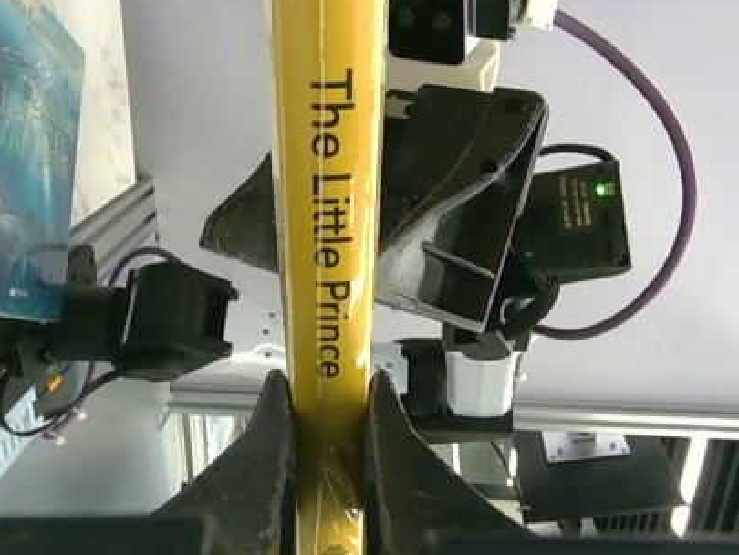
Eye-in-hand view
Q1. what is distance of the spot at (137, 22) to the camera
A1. approx. 0.757 metres

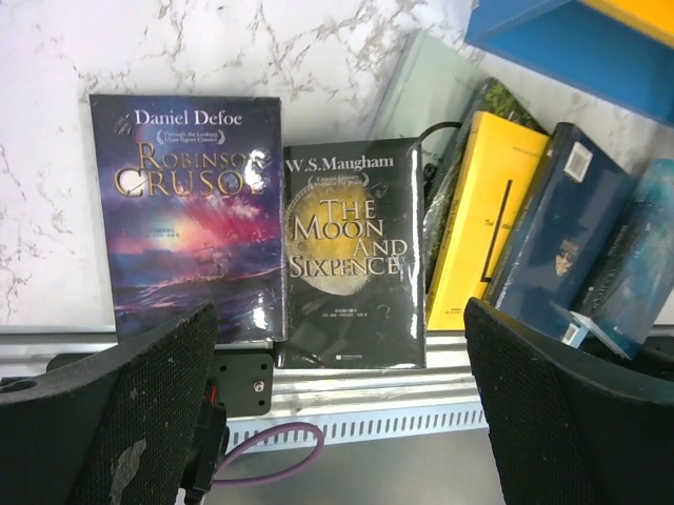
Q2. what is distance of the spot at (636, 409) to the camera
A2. approx. 0.061 metres

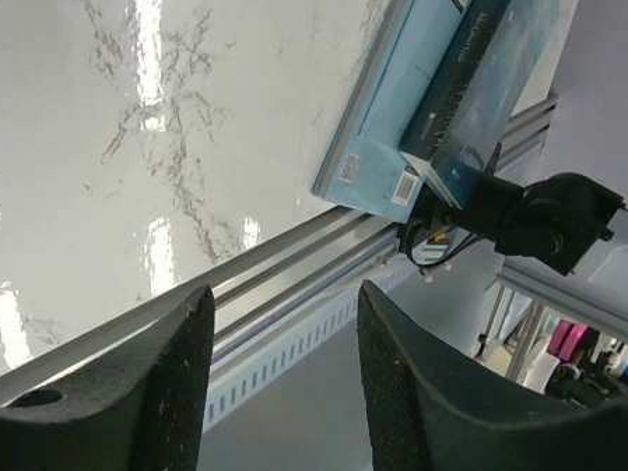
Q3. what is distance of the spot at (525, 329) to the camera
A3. approx. 1.417 metres

